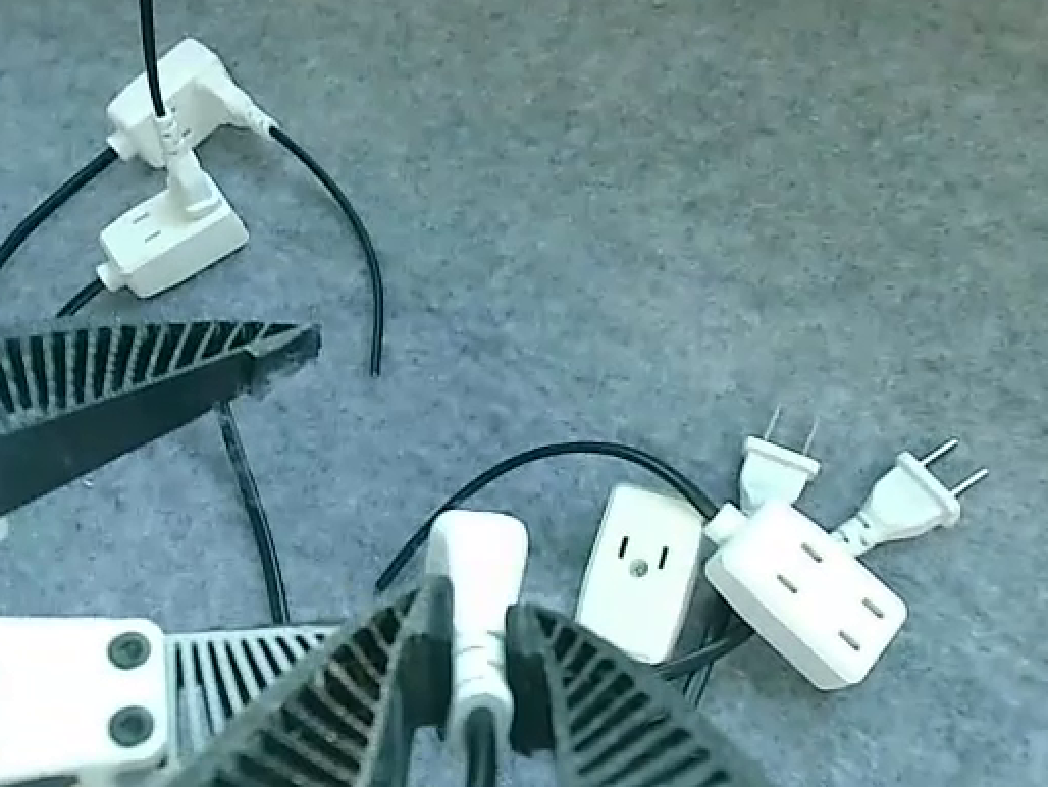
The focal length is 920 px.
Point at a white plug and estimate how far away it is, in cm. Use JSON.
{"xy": [639, 578], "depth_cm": 25.9}
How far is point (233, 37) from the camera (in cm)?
38.5
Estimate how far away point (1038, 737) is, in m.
0.247
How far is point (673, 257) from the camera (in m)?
0.319
